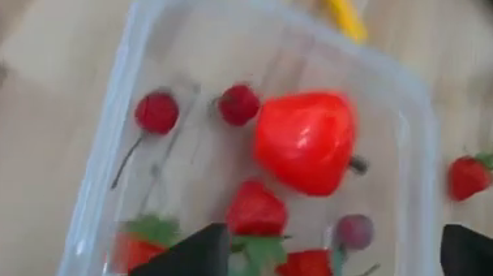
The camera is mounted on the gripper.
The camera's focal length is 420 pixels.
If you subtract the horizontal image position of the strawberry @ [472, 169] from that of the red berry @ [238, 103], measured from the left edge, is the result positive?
no
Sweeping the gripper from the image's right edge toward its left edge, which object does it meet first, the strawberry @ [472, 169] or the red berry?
the strawberry
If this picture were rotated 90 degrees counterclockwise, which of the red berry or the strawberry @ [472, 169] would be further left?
the red berry
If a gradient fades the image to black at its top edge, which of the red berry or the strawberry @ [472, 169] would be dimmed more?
the red berry
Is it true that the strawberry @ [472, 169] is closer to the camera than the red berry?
no
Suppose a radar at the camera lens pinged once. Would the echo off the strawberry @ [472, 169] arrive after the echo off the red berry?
yes
